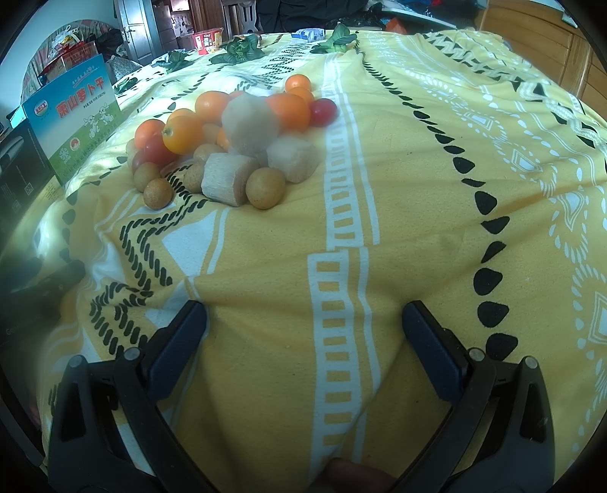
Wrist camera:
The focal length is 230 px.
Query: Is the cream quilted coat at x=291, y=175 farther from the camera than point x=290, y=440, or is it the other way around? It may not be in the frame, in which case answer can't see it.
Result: can't see it
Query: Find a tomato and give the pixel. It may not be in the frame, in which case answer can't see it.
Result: x=323, y=112
